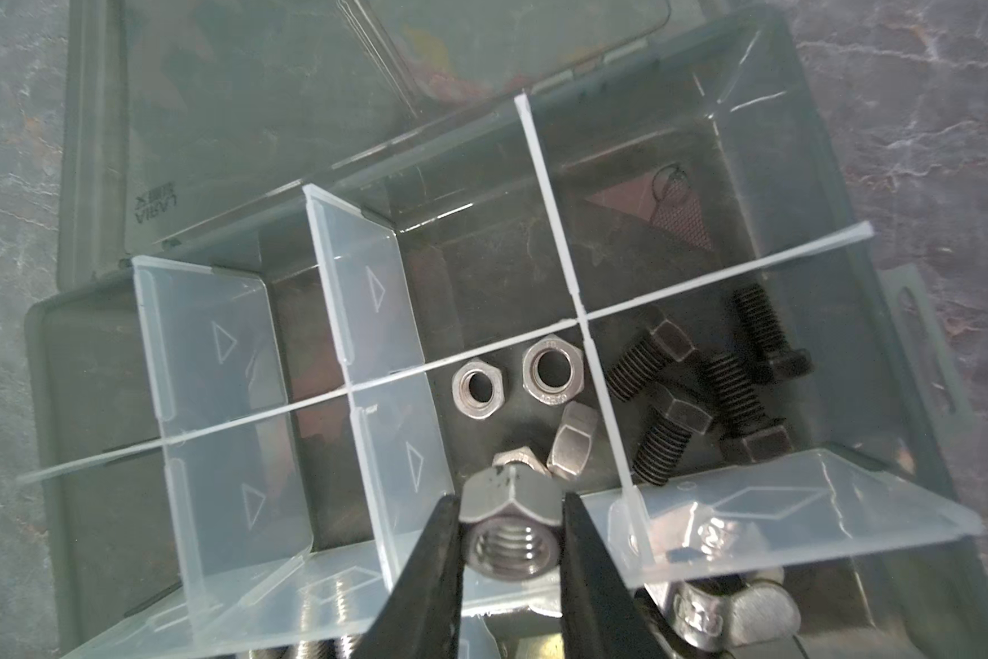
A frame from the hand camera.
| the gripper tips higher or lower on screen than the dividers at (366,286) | Lower. |
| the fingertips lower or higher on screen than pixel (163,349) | Lower. |
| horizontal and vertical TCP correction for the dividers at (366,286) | Left by 5cm, up by 3cm. |
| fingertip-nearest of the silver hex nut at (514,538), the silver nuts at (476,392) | The silver hex nut. |
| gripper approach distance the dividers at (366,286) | 7cm. |
